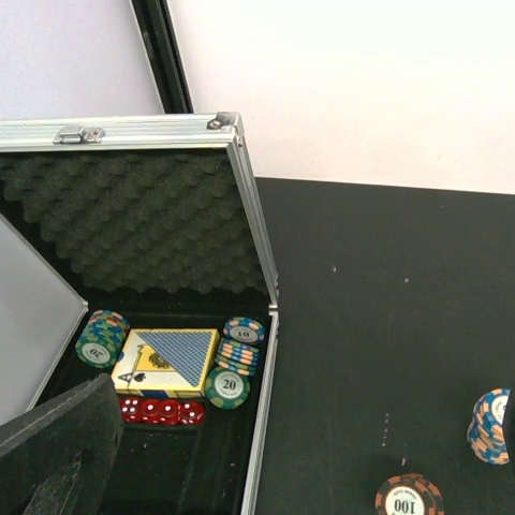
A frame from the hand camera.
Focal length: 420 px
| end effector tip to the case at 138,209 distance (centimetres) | 28.0 |
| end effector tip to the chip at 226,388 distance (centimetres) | 29.8 |
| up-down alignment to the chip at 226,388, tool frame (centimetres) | down 19.2 |
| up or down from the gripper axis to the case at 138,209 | down |
